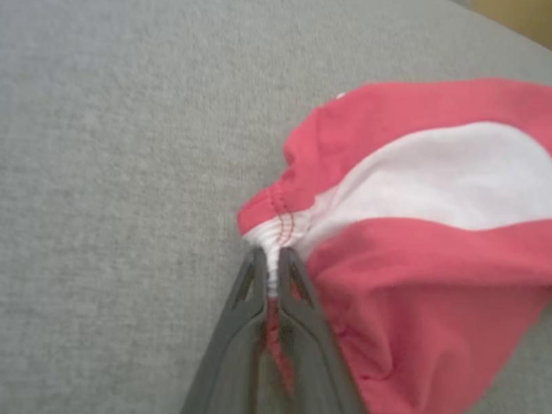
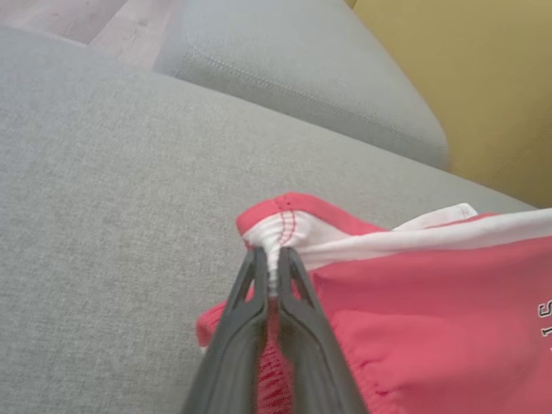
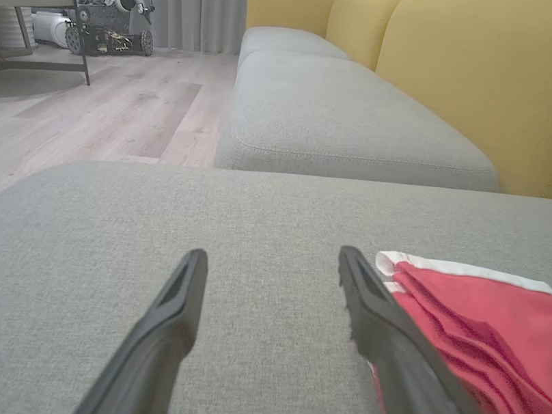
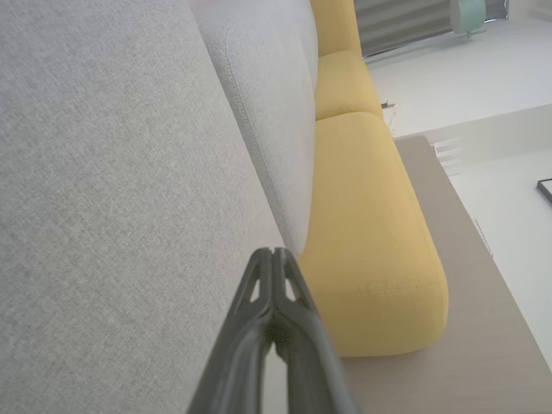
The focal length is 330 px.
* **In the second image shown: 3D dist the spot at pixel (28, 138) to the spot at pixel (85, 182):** 50 millimetres
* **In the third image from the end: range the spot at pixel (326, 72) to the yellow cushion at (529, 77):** 368 millimetres
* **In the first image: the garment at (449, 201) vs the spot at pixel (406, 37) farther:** The spot at pixel (406, 37)
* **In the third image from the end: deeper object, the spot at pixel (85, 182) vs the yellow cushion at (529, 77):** The yellow cushion at (529, 77)
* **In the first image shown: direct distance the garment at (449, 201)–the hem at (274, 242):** 54 millimetres
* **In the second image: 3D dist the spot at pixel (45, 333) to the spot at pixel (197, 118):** 205 millimetres
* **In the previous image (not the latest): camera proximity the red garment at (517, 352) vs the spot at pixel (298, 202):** The red garment at (517, 352)
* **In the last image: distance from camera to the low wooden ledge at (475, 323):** 951 millimetres
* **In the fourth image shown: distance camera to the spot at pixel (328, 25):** 2648 millimetres
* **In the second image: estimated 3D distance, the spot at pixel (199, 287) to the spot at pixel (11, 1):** 1398 millimetres
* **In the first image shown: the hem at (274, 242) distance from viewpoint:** 100 millimetres
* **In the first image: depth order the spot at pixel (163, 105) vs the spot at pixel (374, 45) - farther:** The spot at pixel (374, 45)
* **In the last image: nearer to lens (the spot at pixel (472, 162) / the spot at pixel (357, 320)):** The spot at pixel (357, 320)
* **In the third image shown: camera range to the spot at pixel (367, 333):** 82 millimetres
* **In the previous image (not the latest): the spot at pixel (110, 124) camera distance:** 1516 millimetres
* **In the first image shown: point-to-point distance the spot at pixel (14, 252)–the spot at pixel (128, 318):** 37 millimetres
